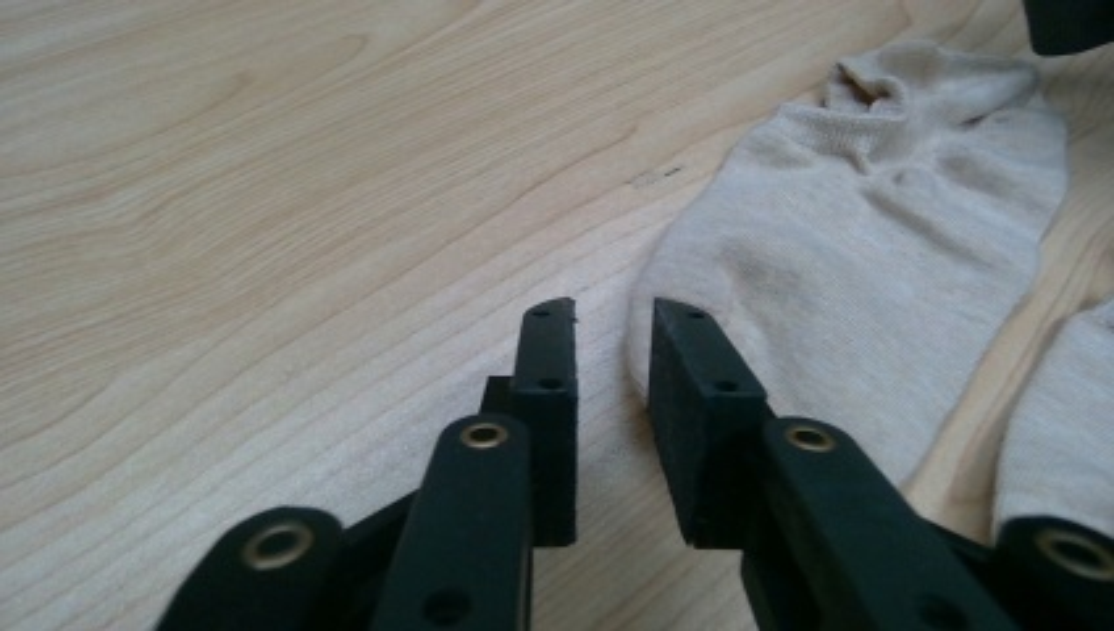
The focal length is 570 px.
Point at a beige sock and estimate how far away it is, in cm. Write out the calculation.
Location: (852, 243)
Edges: (727, 160), (994, 328)
Apparent size = sqrt((994 - 727)^2 + (328 - 160)^2) = 315 px
True size: about 8.3 cm
Depth = focal length * true size / apparent size = 570 * 8.3 / 315 = 15.0 cm
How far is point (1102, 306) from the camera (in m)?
0.142
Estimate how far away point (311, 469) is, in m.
0.123
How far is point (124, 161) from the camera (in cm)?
17.1
